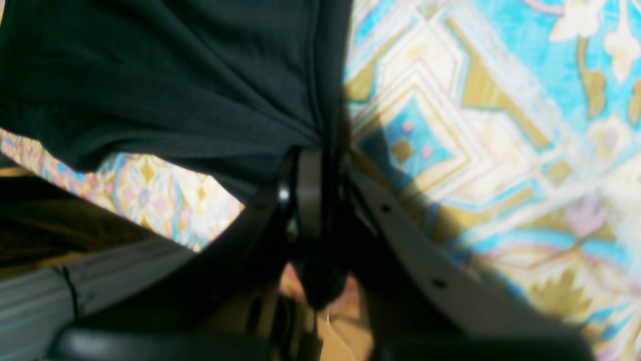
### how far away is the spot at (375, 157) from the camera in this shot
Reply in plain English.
About 117 mm from the camera.

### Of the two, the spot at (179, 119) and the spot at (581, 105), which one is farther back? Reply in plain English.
It's the spot at (179, 119).

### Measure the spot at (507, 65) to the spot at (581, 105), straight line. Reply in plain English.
I'd say 25 mm.

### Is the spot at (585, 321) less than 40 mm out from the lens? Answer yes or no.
No.

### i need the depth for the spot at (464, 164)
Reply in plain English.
About 101 mm.

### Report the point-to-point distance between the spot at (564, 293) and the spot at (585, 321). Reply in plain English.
Estimated: 10 mm.

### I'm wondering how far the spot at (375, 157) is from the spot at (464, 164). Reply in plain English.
Just about 34 mm.

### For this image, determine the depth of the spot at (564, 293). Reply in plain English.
Maybe 90 mm.

